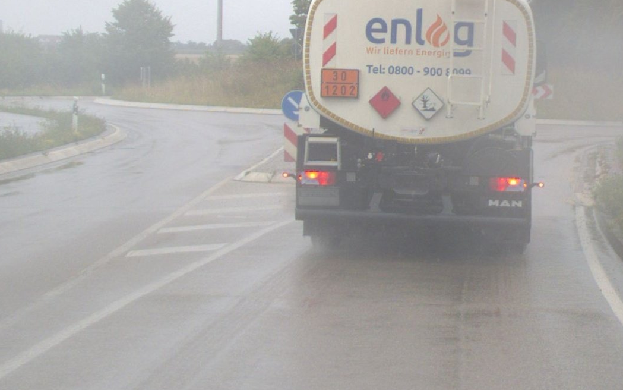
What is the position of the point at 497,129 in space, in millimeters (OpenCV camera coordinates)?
(1871, -657, 20458)

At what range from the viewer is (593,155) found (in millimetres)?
20435

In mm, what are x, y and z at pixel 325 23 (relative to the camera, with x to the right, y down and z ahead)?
(135, -1724, 20580)

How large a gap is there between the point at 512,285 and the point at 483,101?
6.12 feet

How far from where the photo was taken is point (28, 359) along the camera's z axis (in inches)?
486

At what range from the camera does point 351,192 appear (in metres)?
20.5

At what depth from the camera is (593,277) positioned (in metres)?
20.3

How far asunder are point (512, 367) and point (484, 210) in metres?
1.58

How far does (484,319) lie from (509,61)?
259cm

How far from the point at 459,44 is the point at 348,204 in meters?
1.96

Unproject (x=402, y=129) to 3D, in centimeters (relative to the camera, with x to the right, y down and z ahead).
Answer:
(92, -66, 2053)

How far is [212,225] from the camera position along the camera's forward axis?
67.6 ft

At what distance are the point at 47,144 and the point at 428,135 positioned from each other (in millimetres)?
26757

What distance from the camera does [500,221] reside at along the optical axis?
809 inches

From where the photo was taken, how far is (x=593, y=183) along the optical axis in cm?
2039

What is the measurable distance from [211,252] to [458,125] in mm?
2840

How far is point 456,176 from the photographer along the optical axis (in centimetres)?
2046

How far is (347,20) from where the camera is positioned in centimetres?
2067
